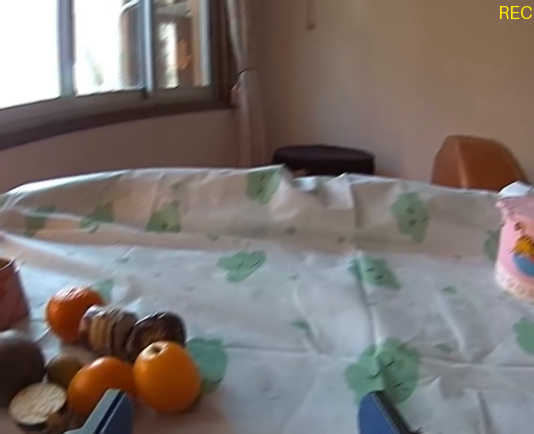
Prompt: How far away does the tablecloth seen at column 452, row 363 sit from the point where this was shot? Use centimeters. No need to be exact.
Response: The depth is 22 cm.

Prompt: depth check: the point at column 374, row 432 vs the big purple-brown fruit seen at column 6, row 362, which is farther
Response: Looks like the big purple-brown fruit seen at column 6, row 362.

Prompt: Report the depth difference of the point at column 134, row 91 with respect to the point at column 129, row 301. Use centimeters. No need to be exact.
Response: By about 148 cm.

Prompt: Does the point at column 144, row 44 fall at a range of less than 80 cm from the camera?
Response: no

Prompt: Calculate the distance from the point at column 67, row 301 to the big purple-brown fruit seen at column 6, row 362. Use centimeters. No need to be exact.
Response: Around 8 cm.

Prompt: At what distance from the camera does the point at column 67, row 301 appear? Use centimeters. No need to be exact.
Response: Maybe 23 cm.

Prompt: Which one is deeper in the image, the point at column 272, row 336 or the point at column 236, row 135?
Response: The point at column 236, row 135 is further.

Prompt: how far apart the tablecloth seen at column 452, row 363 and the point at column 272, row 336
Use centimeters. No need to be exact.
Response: About 13 cm apart.

